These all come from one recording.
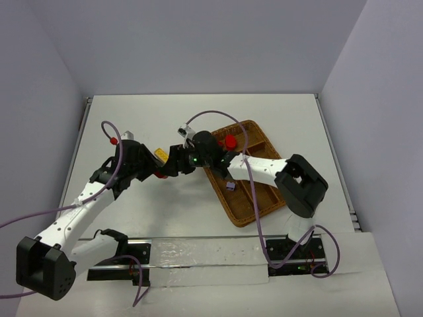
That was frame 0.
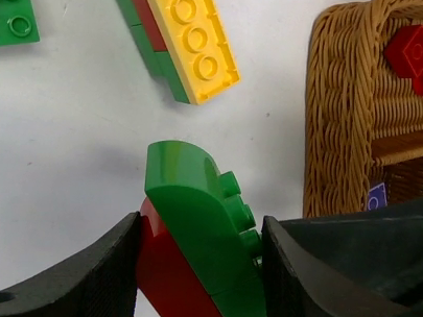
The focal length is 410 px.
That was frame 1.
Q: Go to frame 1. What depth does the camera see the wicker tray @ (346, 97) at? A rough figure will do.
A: 29 cm
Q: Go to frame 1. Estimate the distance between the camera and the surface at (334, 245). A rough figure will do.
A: 18 cm
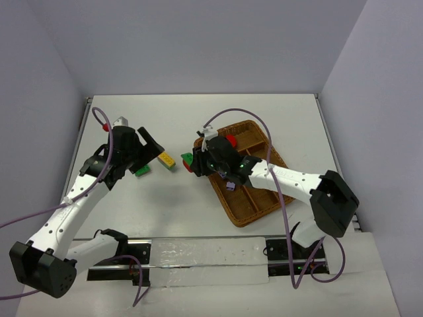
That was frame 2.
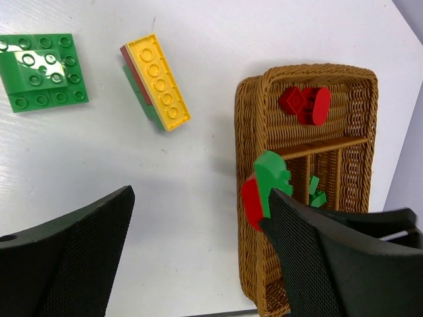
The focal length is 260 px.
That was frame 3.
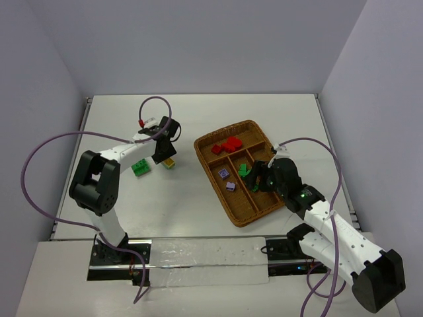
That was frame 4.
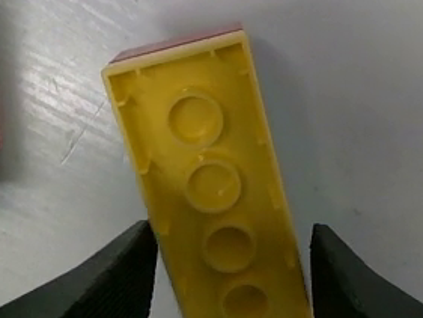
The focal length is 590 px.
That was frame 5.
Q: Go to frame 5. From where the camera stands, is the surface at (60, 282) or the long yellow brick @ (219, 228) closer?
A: The surface at (60, 282)
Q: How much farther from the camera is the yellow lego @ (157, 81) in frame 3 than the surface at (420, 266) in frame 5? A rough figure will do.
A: 7 cm
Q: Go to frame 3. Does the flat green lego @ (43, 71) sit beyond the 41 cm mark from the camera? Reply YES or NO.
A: NO
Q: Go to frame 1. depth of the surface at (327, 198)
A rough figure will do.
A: 33 cm
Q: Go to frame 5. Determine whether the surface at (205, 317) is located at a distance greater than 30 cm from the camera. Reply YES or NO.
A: NO
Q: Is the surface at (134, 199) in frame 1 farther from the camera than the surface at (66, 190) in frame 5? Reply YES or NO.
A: YES
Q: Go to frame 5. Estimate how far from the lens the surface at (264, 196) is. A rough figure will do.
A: 14 cm
